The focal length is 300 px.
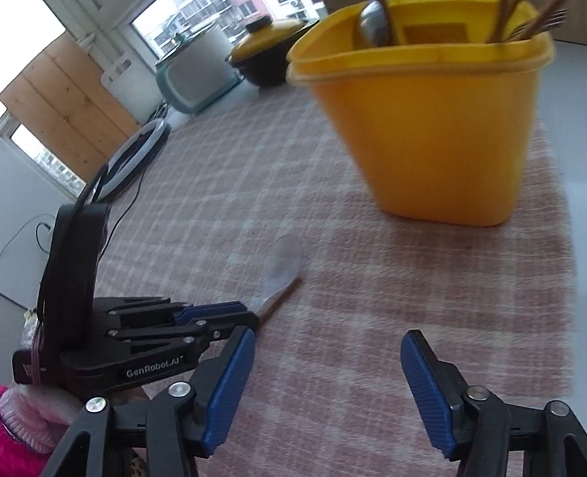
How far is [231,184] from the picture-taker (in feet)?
1.189

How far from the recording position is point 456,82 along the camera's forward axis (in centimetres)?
9.8

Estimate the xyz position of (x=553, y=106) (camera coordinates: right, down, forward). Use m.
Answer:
(0.268, -0.148, 0.203)

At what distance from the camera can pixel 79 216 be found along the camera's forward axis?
125 mm

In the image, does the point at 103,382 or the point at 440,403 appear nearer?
the point at 440,403

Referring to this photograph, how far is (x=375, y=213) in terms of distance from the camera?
239 mm

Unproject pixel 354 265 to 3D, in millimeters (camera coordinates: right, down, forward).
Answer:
(46, 20, 222)

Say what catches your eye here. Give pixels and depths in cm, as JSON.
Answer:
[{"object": "dark pot", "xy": [266, 46], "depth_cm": 42.2}, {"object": "metal spoon", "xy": [374, 29], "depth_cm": 16.2}, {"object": "teal appliance", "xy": [196, 76], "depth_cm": 53.6}, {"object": "yellow utensil holder", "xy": [432, 119], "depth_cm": 12.3}]

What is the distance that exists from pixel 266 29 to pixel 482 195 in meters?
0.463

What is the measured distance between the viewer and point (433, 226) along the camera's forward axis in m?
0.206

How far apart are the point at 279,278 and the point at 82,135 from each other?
0.746m

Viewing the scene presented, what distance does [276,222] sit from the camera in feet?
0.943

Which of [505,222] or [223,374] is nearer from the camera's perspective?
[223,374]

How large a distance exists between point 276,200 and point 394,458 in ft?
0.825

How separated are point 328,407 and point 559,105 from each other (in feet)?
1.208

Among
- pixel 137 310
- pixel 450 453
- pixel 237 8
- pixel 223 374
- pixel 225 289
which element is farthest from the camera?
pixel 237 8

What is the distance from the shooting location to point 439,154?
0.141m

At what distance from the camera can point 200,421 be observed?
6.7 centimetres
